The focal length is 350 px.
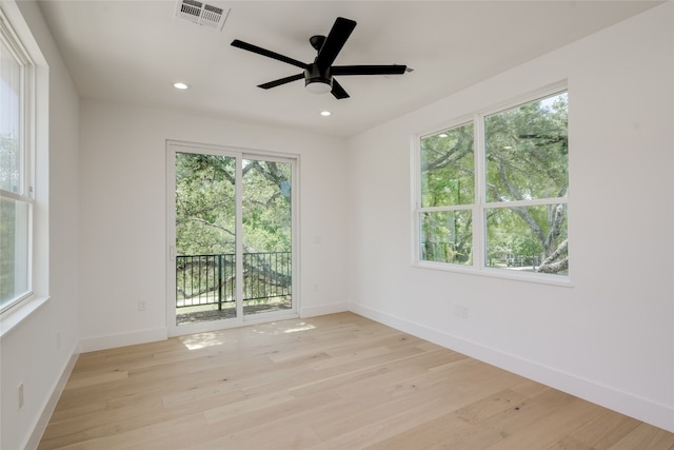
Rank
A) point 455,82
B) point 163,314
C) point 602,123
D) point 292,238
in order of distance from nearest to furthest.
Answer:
point 602,123 → point 455,82 → point 163,314 → point 292,238

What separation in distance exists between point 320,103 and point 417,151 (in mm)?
1250

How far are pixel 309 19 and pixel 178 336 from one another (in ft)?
11.7

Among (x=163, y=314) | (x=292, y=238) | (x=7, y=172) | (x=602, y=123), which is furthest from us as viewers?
(x=292, y=238)

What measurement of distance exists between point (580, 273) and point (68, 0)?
380 cm

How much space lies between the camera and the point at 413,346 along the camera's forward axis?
367 centimetres

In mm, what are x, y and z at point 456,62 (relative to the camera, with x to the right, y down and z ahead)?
(979, -1328, 2881)

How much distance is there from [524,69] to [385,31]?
1.34m

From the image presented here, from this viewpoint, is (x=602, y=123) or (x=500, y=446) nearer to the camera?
(x=500, y=446)

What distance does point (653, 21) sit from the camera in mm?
2211

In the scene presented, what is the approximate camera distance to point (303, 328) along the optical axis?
4344 millimetres

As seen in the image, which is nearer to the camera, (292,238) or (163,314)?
(163,314)

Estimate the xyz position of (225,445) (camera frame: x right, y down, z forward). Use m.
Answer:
(-0.64, 1.27, 2.03)

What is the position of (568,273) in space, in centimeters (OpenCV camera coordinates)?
(179, 37, 272)

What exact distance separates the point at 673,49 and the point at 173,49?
3.31 metres

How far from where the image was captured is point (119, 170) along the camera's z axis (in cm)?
378

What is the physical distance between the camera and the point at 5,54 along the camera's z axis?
1.92 meters

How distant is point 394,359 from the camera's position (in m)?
3.30

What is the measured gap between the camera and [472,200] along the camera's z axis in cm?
348

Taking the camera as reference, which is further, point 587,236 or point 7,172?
point 587,236

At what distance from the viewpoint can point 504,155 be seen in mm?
3199

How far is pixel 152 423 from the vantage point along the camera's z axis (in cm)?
227

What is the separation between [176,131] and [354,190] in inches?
95.6
